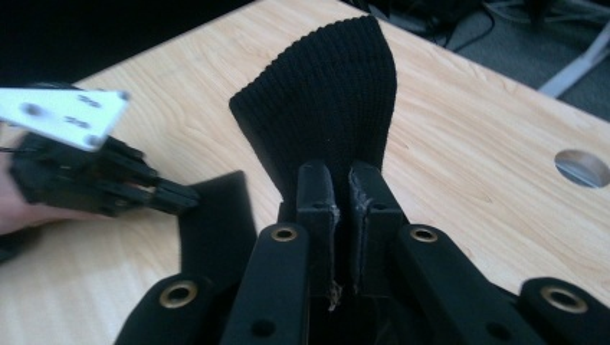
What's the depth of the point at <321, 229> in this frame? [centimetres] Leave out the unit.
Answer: 7.5
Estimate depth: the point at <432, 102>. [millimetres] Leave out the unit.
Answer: 389
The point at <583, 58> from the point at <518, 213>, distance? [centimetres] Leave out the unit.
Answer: 162.5
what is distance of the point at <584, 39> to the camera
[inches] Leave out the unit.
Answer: 59.0
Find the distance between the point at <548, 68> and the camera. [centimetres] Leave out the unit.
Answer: 139.5
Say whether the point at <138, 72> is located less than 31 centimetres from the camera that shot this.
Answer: no
